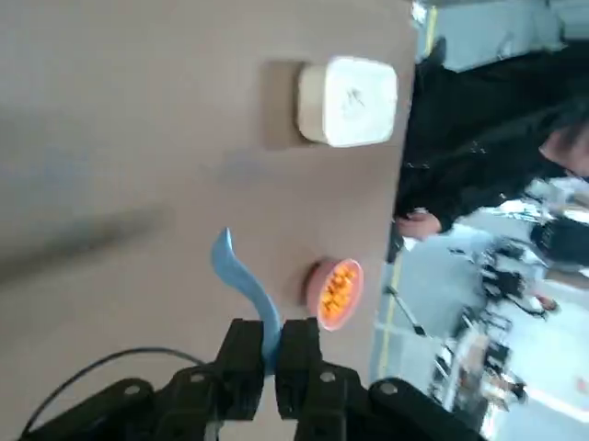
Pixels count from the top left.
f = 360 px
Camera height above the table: 0.349 m.
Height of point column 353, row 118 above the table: 0.068 m.
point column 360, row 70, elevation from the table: 0.067 m.
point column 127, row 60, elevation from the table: 0.000 m.
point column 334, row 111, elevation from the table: 0.066 m.
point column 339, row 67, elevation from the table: 0.064 m.
